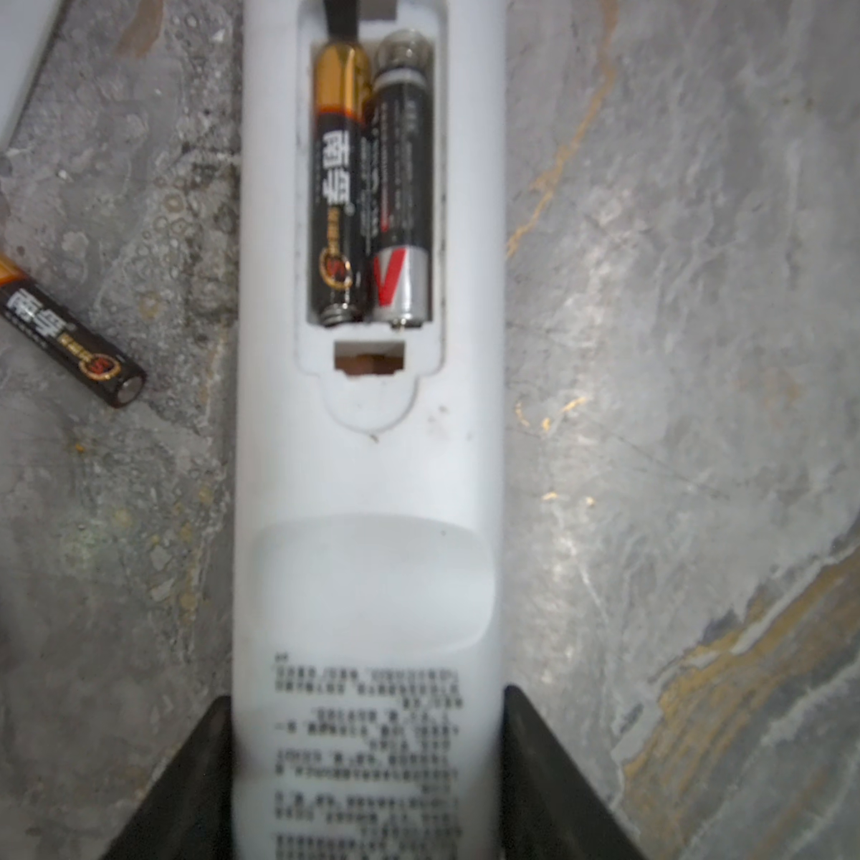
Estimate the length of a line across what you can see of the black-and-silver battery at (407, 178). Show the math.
Actual span: about 1.1 cm
Edge pixels: (371, 179), (434, 178)
Apparent span = sqrt((434 - 371)^2 + (179 - 178)^2) = 63 px
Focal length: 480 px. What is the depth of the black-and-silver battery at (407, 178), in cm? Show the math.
Distance from the camera = focal length * actual span / apparent span = 480 * 1.1 / 63 = 8.4 cm
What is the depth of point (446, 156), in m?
0.086
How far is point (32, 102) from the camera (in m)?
0.105
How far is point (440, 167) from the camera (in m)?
0.086
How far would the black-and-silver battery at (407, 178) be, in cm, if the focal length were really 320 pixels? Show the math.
Distance from the camera = focal length * actual span / apparent span = 320 * 1.1 / 63 = 5.6 cm
